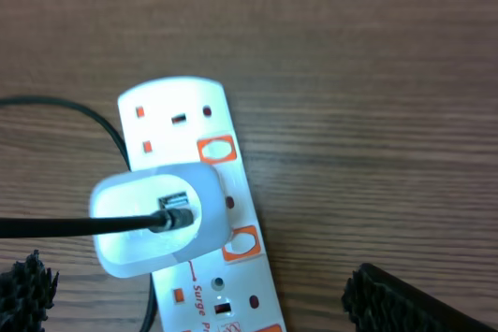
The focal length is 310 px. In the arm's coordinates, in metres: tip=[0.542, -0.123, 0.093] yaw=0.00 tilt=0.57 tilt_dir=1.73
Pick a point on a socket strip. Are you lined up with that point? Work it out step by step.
Socket strip: at (214, 290)
Where the gripper would land: (217, 254)
Error right in the picture ≈ -0.003 m
Error up in the picture ≈ -0.023 m
Picture right, in the arm's axes = (cos(yaw), sin(yaw)) = (cos(0.00), sin(0.00)) = (1.000, 0.000)
Picture up, in the arm's axes = (-sin(yaw), cos(yaw)) = (0.000, 1.000)
Move = error right * picture right + error up * picture up = -0.003 * (1.000, 0.000) + (-0.023) * (0.000, 1.000) = (-0.003, -0.023) m
Goal = tip + move = (0.542, -0.123) + (-0.003, -0.023) = (0.539, -0.146) m
Length of the move = sqrt((-0.003)^2 + (-0.023)^2) = 0.023 m
Lined up (within 0.02 m)? 0.023 >= 0.02, so no
